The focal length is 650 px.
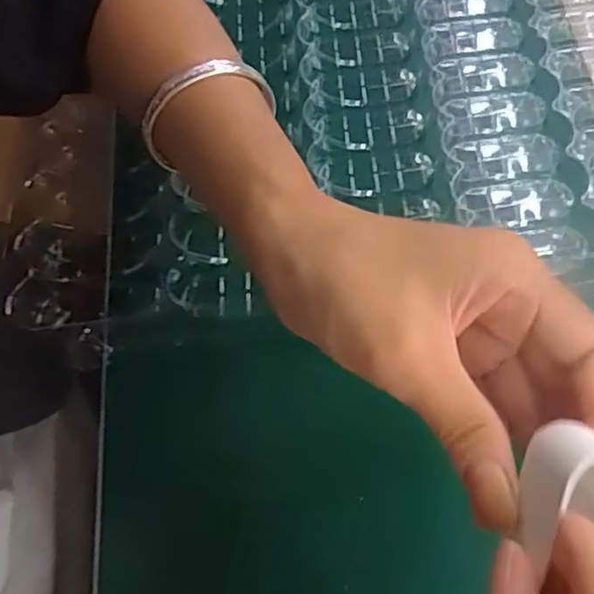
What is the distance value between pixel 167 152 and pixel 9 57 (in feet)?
0.245

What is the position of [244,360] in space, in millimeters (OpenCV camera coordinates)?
(-24, 30, 350)

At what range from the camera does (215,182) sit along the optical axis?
262 mm

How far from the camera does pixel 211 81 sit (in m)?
0.275

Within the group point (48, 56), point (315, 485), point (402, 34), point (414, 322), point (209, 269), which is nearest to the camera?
point (414, 322)

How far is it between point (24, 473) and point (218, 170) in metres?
0.230

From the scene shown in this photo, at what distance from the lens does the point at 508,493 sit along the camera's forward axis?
0.195 m

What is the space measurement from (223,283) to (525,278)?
198mm

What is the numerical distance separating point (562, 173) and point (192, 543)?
0.271 m

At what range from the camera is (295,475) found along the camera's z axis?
0.335 m

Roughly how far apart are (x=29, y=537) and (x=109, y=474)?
3.27 inches

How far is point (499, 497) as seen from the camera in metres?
0.197

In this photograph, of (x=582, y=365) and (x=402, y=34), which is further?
(x=402, y=34)

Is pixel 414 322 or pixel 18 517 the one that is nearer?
pixel 414 322

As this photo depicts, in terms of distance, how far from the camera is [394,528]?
31.8 cm

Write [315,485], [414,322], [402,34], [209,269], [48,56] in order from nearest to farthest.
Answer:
[414,322]
[48,56]
[315,485]
[209,269]
[402,34]

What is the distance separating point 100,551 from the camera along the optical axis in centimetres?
34.0

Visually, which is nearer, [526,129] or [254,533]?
[254,533]

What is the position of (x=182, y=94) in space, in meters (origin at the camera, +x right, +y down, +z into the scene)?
(-0.047, -0.085, 0.275)

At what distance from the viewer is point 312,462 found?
1.098 ft

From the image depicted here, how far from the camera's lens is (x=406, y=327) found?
0.194 meters

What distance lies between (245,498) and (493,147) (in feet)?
0.761

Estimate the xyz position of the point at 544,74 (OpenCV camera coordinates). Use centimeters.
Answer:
(15.6, -14.0, 37.9)
